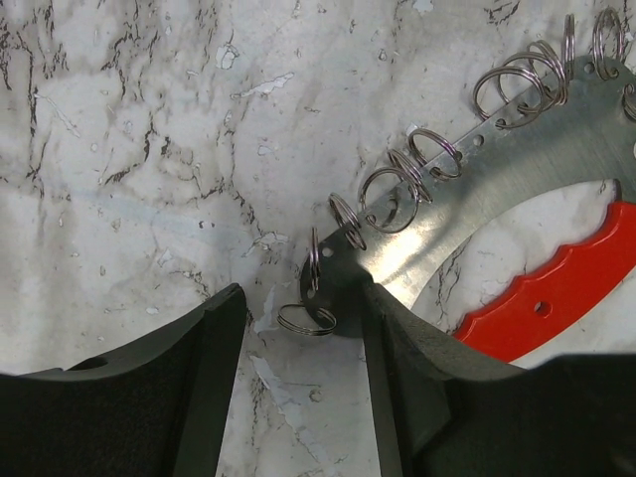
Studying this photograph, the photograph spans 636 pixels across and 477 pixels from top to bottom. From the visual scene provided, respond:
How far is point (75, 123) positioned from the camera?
139mm

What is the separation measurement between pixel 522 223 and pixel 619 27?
0.260 feet

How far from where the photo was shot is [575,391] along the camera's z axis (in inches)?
1.24

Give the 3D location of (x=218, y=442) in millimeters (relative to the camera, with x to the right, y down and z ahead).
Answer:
(-28, 55, 106)

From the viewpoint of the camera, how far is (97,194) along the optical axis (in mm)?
143

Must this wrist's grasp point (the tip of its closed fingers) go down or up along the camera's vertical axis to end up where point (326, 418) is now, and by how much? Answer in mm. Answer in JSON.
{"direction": "down", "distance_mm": 55}

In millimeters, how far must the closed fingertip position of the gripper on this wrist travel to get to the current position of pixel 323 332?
21

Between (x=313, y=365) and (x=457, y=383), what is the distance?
0.389 ft

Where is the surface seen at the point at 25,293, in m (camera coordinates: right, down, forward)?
(-0.114, 0.019, 0.148)

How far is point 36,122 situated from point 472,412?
0.164 meters

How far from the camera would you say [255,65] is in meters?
0.139

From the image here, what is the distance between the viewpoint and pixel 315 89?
14.1 cm

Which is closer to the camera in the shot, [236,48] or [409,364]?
[409,364]

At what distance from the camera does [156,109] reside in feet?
0.457

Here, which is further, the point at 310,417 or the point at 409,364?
the point at 310,417

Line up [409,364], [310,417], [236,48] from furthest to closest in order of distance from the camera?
[310,417] > [236,48] > [409,364]

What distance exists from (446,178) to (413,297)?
1.91 inches

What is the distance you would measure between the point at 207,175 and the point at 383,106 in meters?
0.070

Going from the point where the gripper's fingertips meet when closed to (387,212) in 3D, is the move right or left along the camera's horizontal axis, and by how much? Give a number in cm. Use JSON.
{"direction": "right", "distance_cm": 3.2}

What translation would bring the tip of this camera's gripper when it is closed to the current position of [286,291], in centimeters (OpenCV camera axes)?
(-0.7, 0.0, 0.4)

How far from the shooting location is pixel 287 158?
14.5cm

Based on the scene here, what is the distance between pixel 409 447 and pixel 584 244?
0.416 feet

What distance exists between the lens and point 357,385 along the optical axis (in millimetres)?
162

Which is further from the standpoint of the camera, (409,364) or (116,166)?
(116,166)

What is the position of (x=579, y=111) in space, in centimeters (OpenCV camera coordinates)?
(9.9, -5.1, 14.8)

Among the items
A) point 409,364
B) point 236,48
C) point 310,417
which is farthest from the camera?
point 310,417

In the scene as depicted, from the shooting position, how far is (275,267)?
0.497 feet
